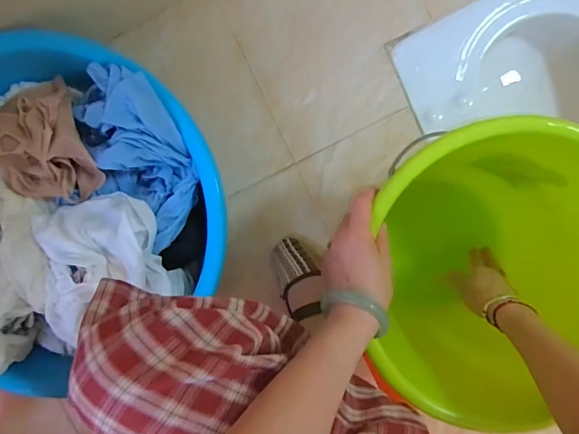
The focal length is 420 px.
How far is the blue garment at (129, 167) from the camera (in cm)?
55.6
